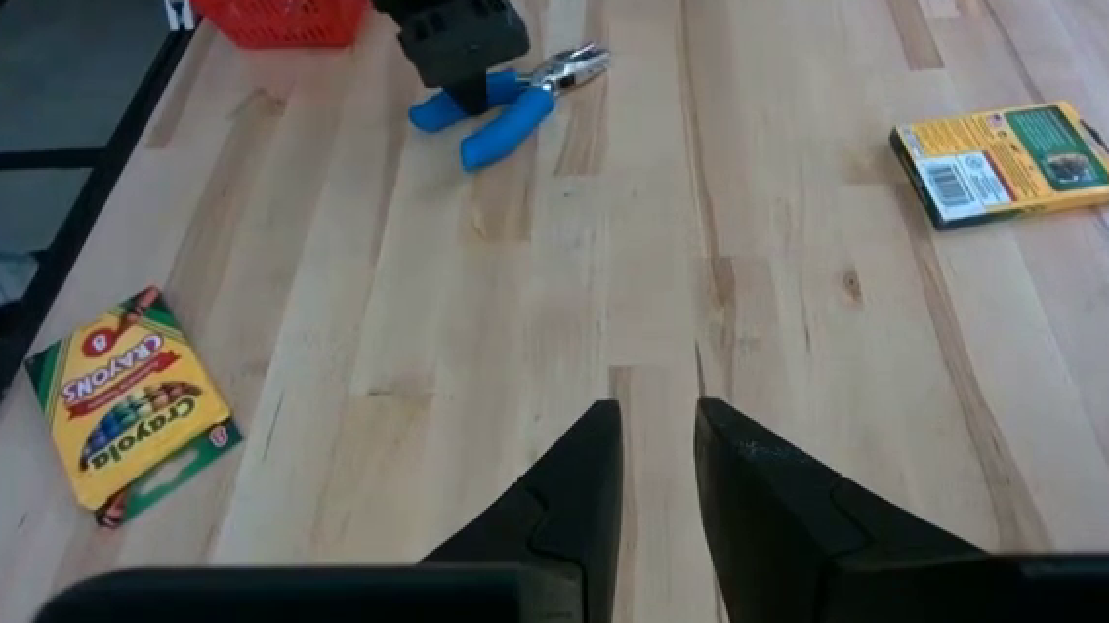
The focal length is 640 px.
Can u tell how long the box at x=998, y=165 is
Reply in plain English.
=> around 11.3 centimetres
